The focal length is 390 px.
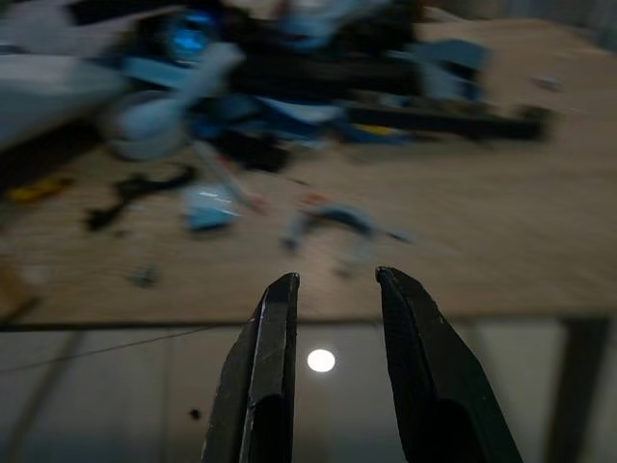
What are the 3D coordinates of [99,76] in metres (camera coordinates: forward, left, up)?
(0.373, 0.201, 0.145)

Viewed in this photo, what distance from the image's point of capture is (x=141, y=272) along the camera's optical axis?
10.31 inches

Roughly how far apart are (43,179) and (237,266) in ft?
0.72

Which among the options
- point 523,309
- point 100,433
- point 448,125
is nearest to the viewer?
point 523,309

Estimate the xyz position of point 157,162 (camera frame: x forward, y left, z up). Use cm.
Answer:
(37.0, 14.4, 6.1)

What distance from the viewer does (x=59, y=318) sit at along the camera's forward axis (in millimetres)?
234

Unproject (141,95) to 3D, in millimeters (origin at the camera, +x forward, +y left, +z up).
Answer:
(402, 174, 137)

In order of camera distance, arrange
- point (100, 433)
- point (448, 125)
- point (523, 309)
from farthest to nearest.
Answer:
point (100, 433)
point (448, 125)
point (523, 309)

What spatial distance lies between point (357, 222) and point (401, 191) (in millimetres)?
54

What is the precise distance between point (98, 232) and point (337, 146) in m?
0.22

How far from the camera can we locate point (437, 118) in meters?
0.35

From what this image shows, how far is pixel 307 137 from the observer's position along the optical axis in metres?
0.38

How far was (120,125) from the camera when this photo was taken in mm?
373

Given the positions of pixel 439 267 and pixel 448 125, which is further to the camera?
pixel 448 125

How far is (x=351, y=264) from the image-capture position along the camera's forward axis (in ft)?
0.85

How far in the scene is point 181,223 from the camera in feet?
0.98

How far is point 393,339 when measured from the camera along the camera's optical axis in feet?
0.30

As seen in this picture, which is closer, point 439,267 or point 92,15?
point 439,267

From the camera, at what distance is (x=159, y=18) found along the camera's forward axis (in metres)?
0.40

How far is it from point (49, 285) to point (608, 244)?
37.2 cm

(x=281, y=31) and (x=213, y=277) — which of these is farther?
(x=281, y=31)

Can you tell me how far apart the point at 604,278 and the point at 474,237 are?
0.255 feet

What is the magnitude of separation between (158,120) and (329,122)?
0.534ft
